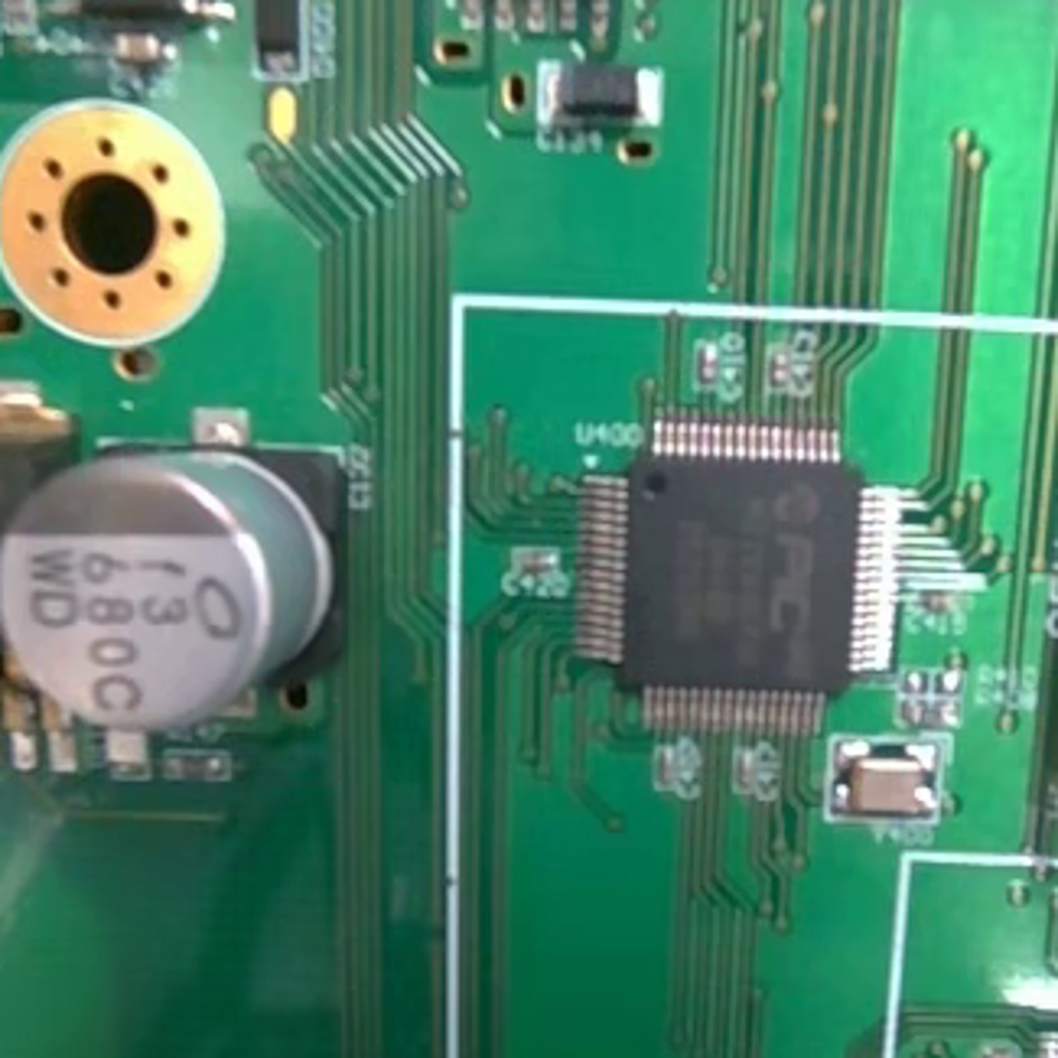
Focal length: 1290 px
Prompt: The silver capacitor: how wide?
Response: roughly 12 mm

Prompt: If I drew a straight line from the silver capacitor at x=118, y=587 to the green circuit board at x=724, y=812, how long would it be?
Response: Estimated: 27 mm.

